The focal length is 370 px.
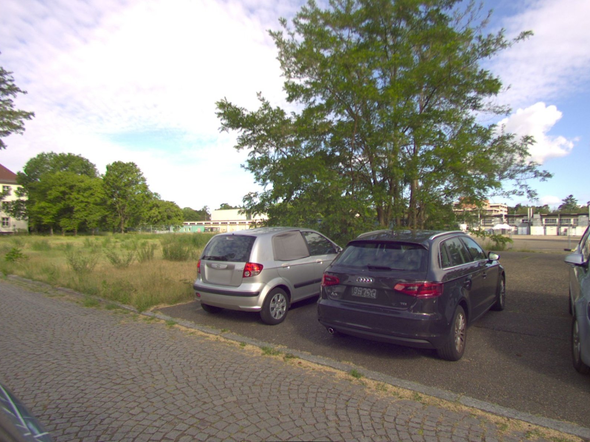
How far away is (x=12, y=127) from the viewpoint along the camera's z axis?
51.4m

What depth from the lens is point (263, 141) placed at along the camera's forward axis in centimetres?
1009

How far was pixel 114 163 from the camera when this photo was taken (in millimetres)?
55766

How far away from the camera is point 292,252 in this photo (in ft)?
20.3

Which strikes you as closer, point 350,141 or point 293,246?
point 293,246

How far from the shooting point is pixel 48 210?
206 ft

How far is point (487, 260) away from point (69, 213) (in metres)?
78.3

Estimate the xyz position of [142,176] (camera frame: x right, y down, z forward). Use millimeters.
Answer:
(-24407, -6962, 59277)

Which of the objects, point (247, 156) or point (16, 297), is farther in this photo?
point (247, 156)

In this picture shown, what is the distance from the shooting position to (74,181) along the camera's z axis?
212ft

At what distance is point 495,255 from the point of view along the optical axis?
5.68m

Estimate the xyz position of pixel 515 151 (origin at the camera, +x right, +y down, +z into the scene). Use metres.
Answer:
(6.11, -1.88, 10.07)

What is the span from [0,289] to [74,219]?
207 feet

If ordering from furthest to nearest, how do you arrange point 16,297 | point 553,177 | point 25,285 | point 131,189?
point 131,189, point 553,177, point 25,285, point 16,297

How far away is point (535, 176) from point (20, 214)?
8974 cm

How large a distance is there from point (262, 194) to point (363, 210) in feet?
14.0

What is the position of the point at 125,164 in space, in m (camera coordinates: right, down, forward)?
(-26.64, -8.60, 58.44)

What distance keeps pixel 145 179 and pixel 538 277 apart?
5786 centimetres

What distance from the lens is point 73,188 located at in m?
64.4

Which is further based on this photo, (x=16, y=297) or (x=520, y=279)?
(x=520, y=279)

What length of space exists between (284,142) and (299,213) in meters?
2.26

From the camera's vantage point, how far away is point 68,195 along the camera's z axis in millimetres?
62372

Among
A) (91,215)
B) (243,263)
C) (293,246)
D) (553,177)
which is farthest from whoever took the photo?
(91,215)
